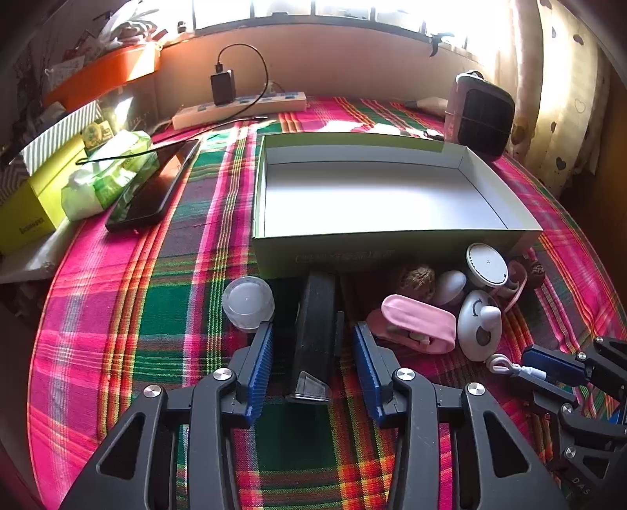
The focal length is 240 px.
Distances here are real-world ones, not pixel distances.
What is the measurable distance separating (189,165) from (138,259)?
0.14 m

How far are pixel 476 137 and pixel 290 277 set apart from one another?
344 mm

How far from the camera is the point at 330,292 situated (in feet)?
0.38

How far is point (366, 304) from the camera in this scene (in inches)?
5.49

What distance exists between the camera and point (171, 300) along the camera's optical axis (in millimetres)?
137

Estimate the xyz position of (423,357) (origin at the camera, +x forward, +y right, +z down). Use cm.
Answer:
(11.8, 6.2, 5.1)

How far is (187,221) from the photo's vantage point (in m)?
0.18

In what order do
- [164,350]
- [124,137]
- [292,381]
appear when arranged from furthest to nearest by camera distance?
1. [124,137]
2. [164,350]
3. [292,381]

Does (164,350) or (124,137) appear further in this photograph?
(124,137)

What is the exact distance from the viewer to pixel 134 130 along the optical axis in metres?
0.34

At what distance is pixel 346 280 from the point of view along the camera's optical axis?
149mm

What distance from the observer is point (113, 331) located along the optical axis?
0.389 ft

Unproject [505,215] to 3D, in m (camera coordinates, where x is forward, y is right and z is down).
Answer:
(0.187, 0.198, -0.052)

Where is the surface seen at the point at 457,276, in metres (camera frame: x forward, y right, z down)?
(0.124, 0.084, 0.006)

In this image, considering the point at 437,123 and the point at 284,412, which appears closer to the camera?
the point at 284,412

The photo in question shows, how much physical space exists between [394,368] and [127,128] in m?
0.57

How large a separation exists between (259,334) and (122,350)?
0.10 meters

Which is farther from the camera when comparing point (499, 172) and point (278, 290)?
point (499, 172)

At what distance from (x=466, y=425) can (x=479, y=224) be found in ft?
0.64

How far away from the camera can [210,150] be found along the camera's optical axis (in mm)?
264

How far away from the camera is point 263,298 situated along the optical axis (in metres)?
0.12

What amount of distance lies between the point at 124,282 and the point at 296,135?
0.657 ft

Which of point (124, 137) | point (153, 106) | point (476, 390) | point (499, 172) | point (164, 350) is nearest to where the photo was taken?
point (476, 390)
